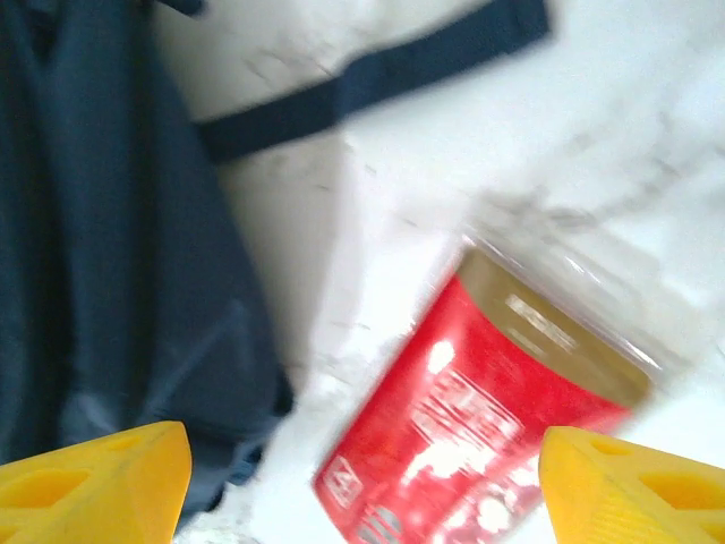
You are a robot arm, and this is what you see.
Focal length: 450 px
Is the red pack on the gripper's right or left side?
right
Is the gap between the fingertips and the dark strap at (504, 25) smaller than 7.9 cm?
no
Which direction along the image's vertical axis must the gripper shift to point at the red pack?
down
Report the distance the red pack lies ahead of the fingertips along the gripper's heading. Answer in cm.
7.0 cm
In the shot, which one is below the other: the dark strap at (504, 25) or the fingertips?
the fingertips
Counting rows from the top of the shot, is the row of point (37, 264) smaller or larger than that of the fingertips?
smaller
